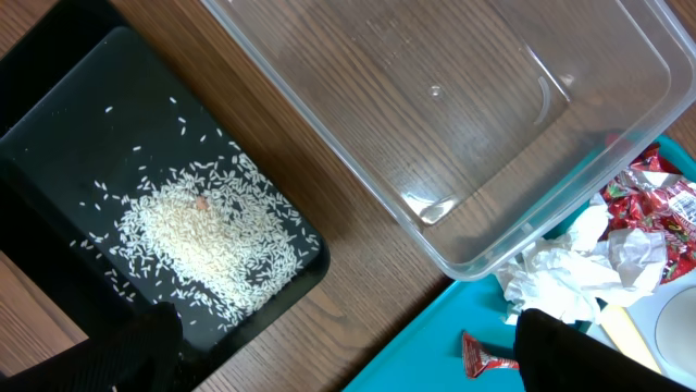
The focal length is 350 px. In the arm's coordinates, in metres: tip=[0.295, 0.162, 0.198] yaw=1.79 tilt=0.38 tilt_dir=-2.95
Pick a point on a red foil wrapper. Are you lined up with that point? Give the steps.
Red foil wrapper: at (648, 195)
Going straight down, the gripper lands at: (344, 217)
Gap right in the picture ≈ 0.226 m
Gap up in the picture ≈ 0.023 m
Picture right, in the arm's axes = (cos(yaw), sin(yaw)) = (cos(1.79), sin(1.79)) = (-0.217, 0.976)
Picture up, in the arm's axes = (-sin(yaw), cos(yaw)) = (-0.976, -0.217)
Move = gap right · picture right + gap up · picture up = 0.226 · (-0.217, 0.976) + 0.023 · (-0.976, -0.217) = (-0.071, 0.216) m
Target = tip + move = (0.295, 0.162) + (-0.071, 0.216) = (0.224, 0.378) m
Length of the move = √((-0.071)² + 0.216²) = 0.227 m
Lined up (within 0.02 m)? 0.227 ≥ 0.02, so no
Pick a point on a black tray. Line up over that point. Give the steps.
Black tray: at (66, 147)
Going straight down, the gripper lands at: (344, 217)
Gap right in the picture ≈ -0.231 m
Gap up in the picture ≈ 0.057 m
Picture right, in the arm's axes = (cos(yaw), sin(yaw)) = (cos(1.79), sin(1.79)) = (-0.217, 0.976)
Picture up, in the arm's axes = (-sin(yaw), cos(yaw)) = (-0.976, -0.217)
Move = gap right · picture right + gap up · picture up = -0.231 · (-0.217, 0.976) + 0.057 · (-0.976, -0.217) = (-0.006, -0.238) m
Target = tip + move = (0.295, 0.162) + (-0.006, -0.238) = (0.289, -0.076) m
Length of the move = √((-0.006)² + (-0.238)²) = 0.238 m
Lined up to begin with (within 0.02 m)? 0.238 ≥ 0.02, so no
